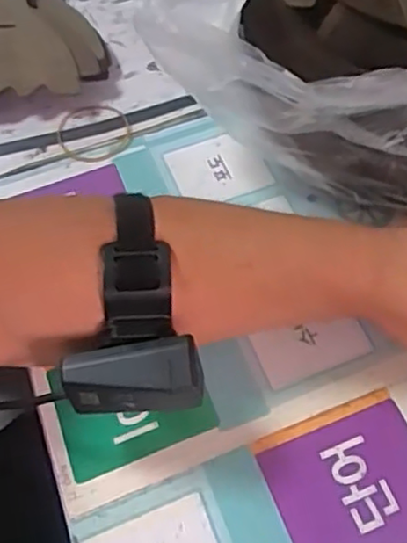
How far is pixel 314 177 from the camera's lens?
430mm

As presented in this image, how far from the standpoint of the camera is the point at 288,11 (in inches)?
17.90

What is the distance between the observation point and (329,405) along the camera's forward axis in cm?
38.6

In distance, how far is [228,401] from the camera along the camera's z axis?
390mm

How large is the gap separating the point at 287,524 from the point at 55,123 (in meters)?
0.34

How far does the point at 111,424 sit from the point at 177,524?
0.221ft

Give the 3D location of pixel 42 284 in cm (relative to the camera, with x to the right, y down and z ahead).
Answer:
(-8.2, 0.6, 34.1)

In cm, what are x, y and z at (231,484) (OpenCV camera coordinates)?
(1.6, 11.7, 36.9)

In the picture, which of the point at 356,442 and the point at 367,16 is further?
the point at 367,16

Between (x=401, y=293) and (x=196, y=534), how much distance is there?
167 millimetres

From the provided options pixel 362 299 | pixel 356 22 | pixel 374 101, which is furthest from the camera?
pixel 356 22

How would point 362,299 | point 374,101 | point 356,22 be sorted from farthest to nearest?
point 356,22 → point 374,101 → point 362,299

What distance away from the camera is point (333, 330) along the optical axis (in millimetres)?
408

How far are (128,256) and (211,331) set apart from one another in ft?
0.22

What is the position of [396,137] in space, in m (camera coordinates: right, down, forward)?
(0.120, -0.083, 0.401)

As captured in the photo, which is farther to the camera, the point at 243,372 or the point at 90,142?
the point at 90,142

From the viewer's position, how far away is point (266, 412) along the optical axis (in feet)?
1.27

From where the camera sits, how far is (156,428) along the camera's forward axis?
387 millimetres

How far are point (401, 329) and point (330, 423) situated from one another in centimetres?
7.2

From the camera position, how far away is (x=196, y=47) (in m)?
0.39

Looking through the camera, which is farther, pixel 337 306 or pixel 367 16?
pixel 367 16

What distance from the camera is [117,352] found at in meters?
0.34

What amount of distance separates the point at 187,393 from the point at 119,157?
0.23 m
